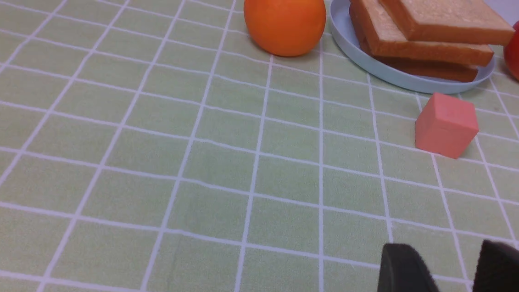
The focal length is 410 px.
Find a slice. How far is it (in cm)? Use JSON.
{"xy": [450, 21], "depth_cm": 36.6}
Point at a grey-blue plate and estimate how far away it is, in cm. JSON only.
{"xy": [421, 84], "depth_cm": 40.0}
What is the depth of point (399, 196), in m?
0.303
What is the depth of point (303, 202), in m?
0.278
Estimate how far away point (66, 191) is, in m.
0.244
